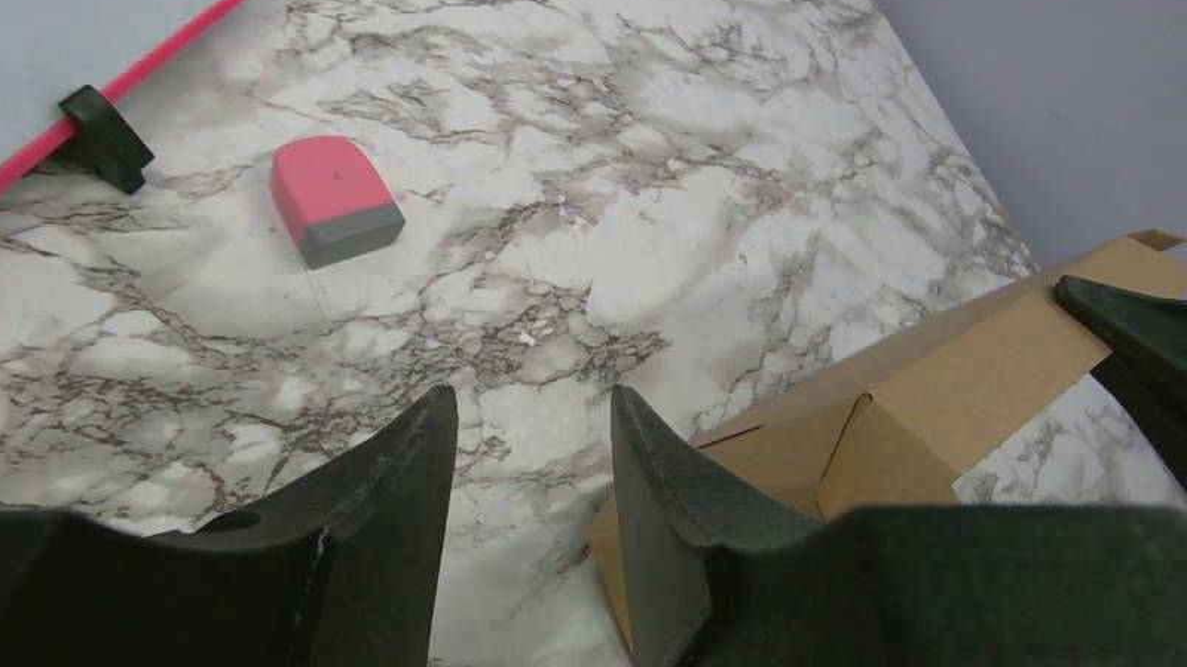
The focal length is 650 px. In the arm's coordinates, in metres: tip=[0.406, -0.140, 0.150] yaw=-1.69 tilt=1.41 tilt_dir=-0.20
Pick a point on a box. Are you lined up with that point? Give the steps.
Box: at (878, 422)
Going straight down, the gripper lands at: (380, 516)
Error right in the picture: about 0.092 m
Error up in the picture: about 0.003 m
Picture right, in the arm's axes = (cos(yaw), sin(yaw)) = (cos(-1.69), sin(-1.69)) = (-0.119, -0.993)
Picture up, in the arm's axes = (-sin(yaw), cos(yaw)) = (0.993, -0.119)
Move = error right * picture right + error up * picture up = 0.092 * (-0.119, -0.993) + 0.003 * (0.993, -0.119) = (-0.008, -0.092) m
New position = tip + move = (0.406, -0.140) + (-0.008, -0.092) = (0.398, -0.232) m
Length of the move = sqrt((-0.008)^2 + (-0.092)^2) = 0.092 m
Lined up (within 0.02 m)? 0.092 >= 0.02, so no
